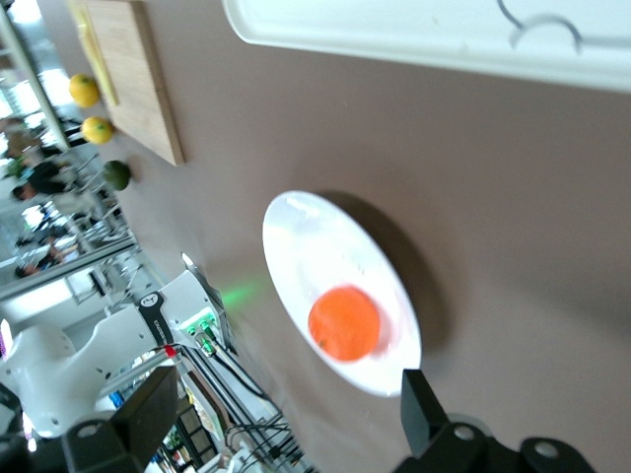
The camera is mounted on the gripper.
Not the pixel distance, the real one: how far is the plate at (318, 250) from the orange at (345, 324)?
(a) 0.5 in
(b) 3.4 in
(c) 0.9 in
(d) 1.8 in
b
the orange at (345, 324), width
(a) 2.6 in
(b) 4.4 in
a
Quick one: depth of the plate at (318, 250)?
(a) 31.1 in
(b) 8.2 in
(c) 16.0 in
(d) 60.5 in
c
